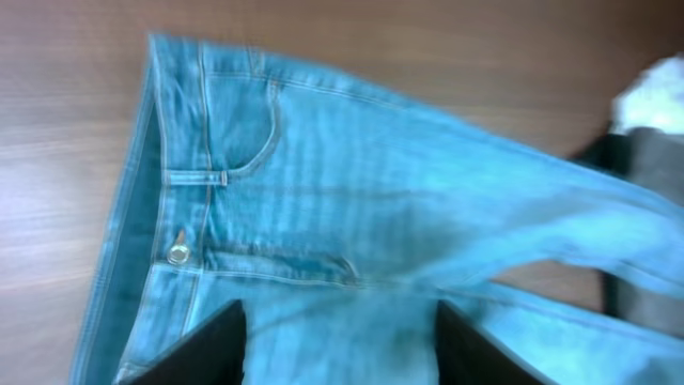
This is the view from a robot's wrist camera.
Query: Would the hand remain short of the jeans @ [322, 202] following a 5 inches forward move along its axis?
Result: yes
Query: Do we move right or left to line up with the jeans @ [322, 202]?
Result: left
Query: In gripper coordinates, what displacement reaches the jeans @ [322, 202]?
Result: left 0.8 inches / down 3.3 inches / forward 8.9 inches
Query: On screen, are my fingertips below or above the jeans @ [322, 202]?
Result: below
